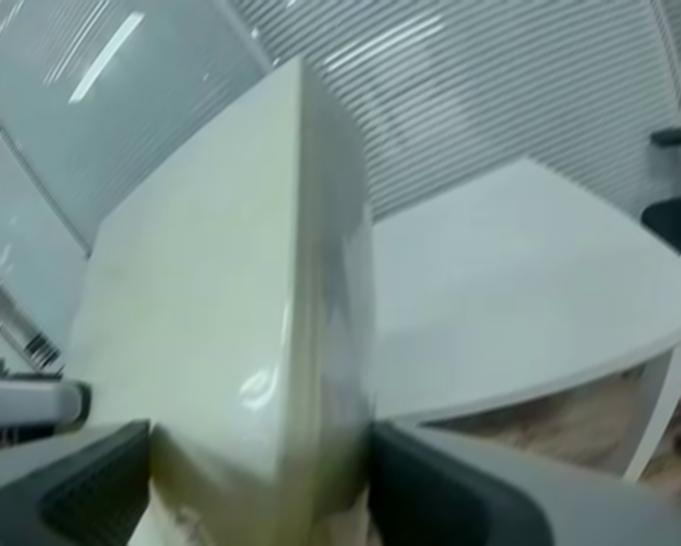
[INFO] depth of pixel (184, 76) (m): 0.661
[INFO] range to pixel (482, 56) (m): 0.642
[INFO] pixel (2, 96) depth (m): 0.605
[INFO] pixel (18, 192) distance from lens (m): 0.833
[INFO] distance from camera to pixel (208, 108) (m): 0.713
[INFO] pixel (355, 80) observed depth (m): 0.692
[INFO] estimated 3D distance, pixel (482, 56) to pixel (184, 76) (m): 0.774
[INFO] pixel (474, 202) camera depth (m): 0.647
